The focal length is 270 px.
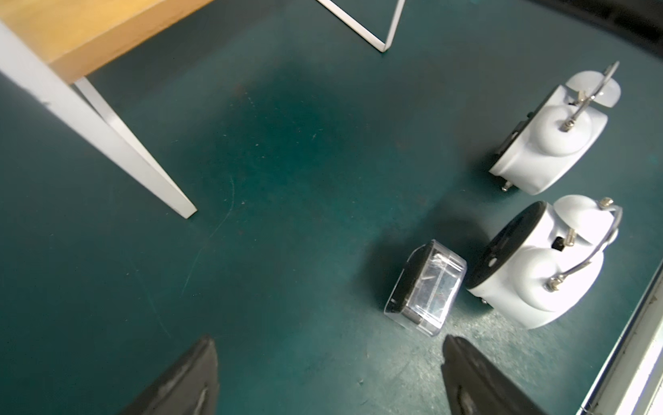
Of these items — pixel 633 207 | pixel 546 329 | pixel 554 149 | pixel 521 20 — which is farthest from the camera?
pixel 521 20

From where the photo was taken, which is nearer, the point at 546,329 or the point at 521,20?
the point at 546,329

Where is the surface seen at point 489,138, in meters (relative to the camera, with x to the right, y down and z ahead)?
(0.177, -0.072, 0.299)

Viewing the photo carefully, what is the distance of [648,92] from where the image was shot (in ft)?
1.09

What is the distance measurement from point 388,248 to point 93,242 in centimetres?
26.6

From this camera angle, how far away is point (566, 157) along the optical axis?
0.21 metres

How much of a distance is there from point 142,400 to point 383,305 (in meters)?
0.20

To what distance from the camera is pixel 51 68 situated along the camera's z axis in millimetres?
107

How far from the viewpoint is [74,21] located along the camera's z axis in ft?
0.37

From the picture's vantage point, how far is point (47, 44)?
108 millimetres

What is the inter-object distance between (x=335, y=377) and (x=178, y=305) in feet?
0.47

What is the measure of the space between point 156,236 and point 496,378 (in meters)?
0.27

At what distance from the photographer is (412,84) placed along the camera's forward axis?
316mm

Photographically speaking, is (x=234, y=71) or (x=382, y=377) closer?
(x=382, y=377)

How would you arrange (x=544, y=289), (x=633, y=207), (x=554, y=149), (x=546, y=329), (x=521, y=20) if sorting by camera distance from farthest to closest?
(x=521, y=20)
(x=633, y=207)
(x=546, y=329)
(x=554, y=149)
(x=544, y=289)

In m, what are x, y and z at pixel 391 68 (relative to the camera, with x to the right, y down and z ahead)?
(0.073, -0.157, 0.320)

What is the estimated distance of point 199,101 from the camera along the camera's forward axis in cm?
29.2

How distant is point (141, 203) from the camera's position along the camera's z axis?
0.835ft

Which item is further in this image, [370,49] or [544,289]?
[370,49]

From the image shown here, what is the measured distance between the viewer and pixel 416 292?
7.41 inches

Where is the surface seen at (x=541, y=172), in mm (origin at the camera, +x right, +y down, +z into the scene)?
(173, -27, 221)

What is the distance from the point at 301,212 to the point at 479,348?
0.19 metres

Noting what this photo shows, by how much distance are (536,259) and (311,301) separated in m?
0.17
